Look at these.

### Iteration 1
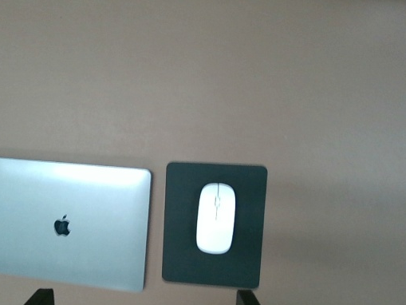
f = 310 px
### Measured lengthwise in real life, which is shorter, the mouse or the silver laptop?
mouse

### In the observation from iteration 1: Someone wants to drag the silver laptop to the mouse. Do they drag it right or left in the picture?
right


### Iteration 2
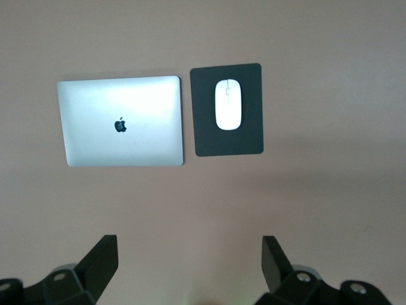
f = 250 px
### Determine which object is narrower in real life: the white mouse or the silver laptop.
white mouse


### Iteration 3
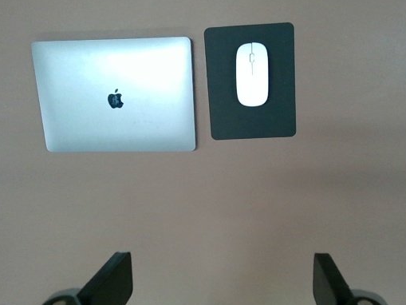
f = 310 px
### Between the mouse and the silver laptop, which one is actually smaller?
mouse

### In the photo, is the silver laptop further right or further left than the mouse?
left

